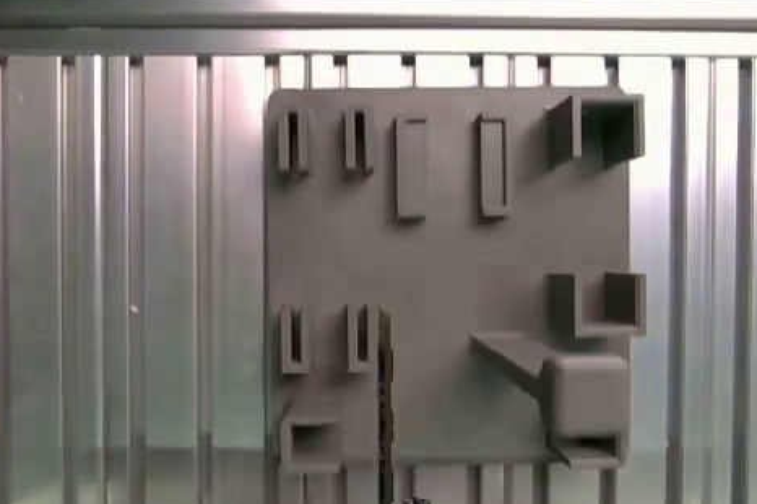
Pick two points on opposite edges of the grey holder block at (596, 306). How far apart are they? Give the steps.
Actual size ≈ 5.0 cm
Opposite edges: (548, 306), (644, 306)
Size in pixels = 644 - 548 = 96 px
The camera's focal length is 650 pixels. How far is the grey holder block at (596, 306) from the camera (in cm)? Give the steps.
Depth = focal length × actual size / size in pixels = 650 × 5.0 / 96 = 33.9 cm
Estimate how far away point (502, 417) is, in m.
0.37
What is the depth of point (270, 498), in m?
0.38
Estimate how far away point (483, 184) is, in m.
0.36
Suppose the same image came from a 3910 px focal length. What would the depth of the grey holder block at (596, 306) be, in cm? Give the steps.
Depth = focal length × actual size / size in pixels = 3910 × 5.0 / 96 = 203.6 cm
